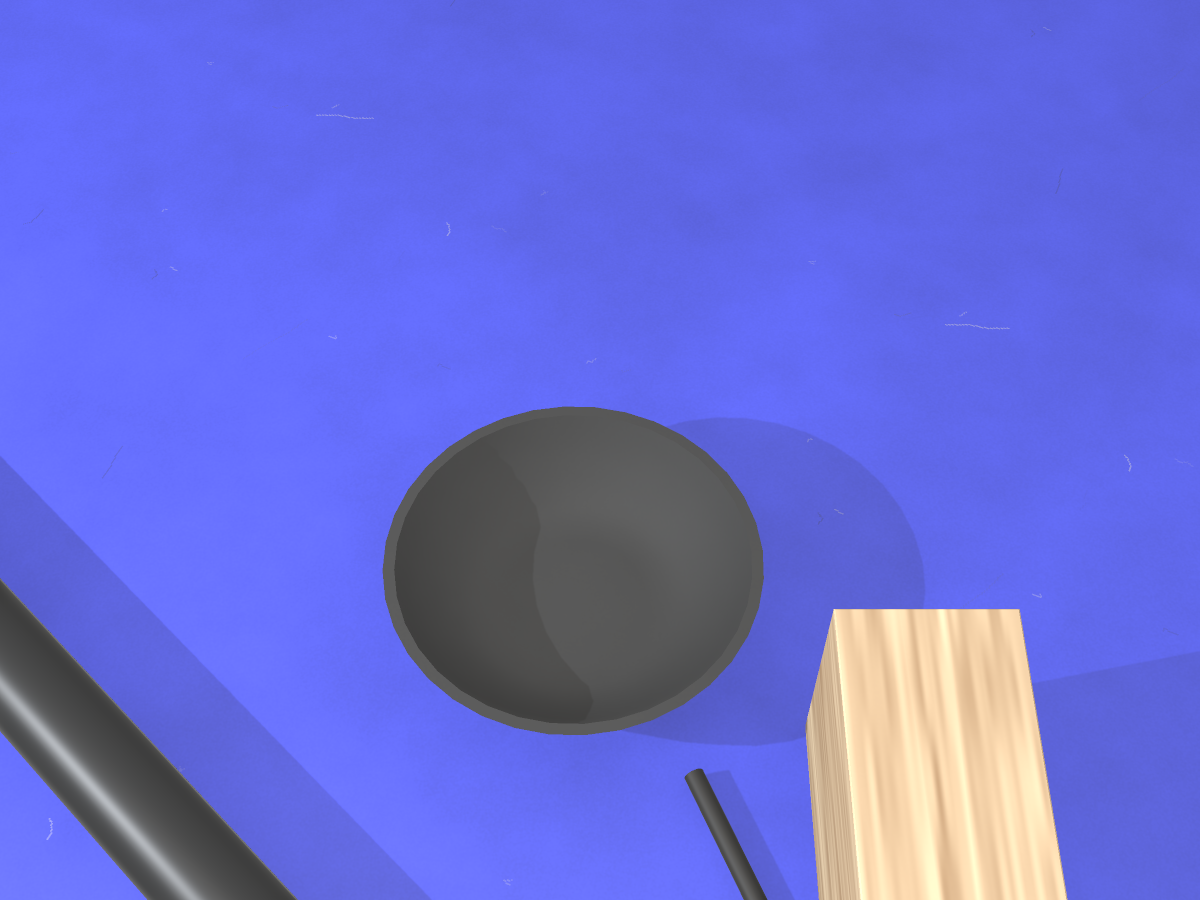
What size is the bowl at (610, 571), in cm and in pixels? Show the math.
Physical size: about 9.8 cm
Endpoints: (382, 571), (763, 571)
Size in pixels = 763 - 382 = 381 px
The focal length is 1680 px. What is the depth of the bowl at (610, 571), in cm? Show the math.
Distance from the camera = focal length * physical size / size in pixels = 1680 * 9.8 / 381 = 43.2 cm
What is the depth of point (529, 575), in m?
0.454
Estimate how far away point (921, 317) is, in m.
0.511
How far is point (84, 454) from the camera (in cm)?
48.1
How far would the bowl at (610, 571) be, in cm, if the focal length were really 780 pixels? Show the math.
Distance from the camera = focal length * physical size / size in pixels = 780 * 9.8 / 381 = 20.1 cm
